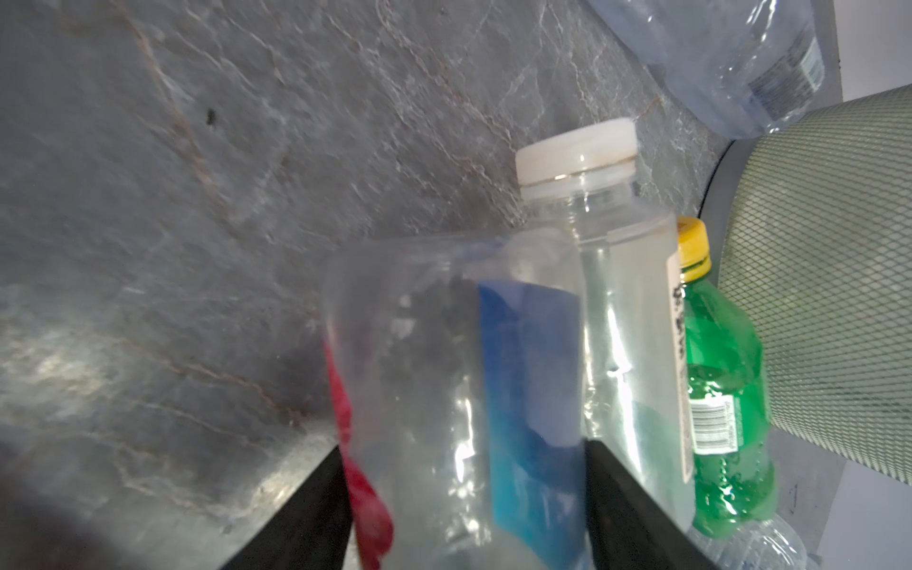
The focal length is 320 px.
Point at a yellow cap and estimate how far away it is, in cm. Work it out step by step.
Pixel: (691, 228)
Edge pixels: (690, 217), (697, 278)
Apparent span = √((697 − 690)² + (278 − 217)²) = 61 px
Physical span ≈ 2.5 cm
Distance from the camera = focal length × physical span / apparent span = 320 × 2.5 / 61 = 13.1 cm
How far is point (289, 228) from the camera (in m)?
0.099
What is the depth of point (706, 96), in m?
0.162
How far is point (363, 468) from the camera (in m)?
0.071
